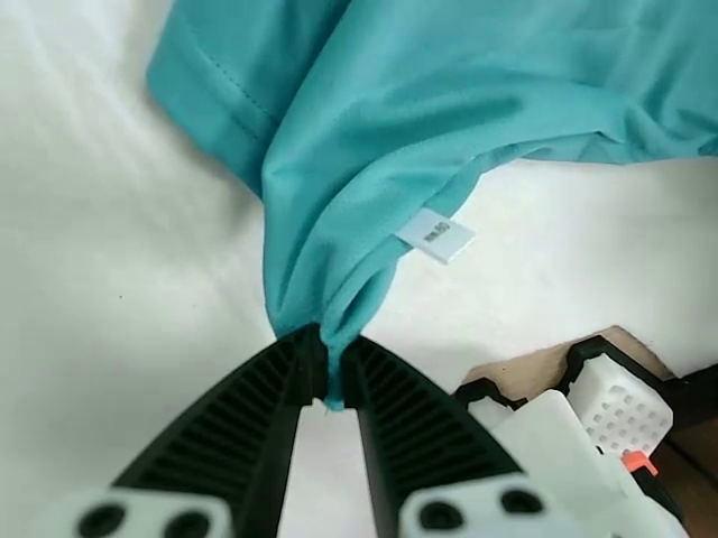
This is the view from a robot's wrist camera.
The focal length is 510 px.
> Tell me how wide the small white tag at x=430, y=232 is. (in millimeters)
16 mm
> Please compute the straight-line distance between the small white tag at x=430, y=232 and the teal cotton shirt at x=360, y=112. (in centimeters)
3.7 cm
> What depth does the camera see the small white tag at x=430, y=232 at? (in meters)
0.136 m
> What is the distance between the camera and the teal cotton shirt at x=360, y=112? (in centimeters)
13.7 cm
